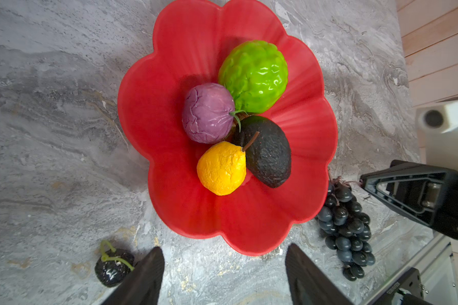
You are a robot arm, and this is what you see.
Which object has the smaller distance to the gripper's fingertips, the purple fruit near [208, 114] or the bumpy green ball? The purple fruit
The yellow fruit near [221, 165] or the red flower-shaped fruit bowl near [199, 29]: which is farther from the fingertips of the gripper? The red flower-shaped fruit bowl
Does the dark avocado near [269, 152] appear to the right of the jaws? Yep
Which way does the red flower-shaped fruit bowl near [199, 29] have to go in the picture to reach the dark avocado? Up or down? Down
